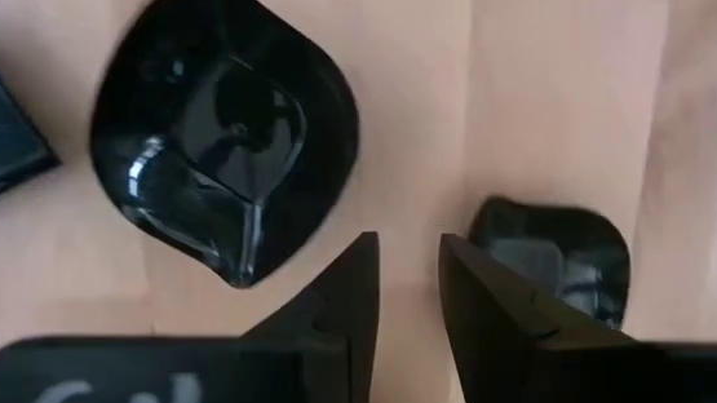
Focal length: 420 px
The camera sees the surface at <1, 142> at a depth of 15.4 centimetres.
Of the surface at <234, 94> and the smaller plate at pixel <561, 261>, the one sitting further away is the smaller plate at pixel <561, 261>.
The camera sees the leaf-shaped plate at pixel <225, 151> at a depth of 14.2 centimetres.
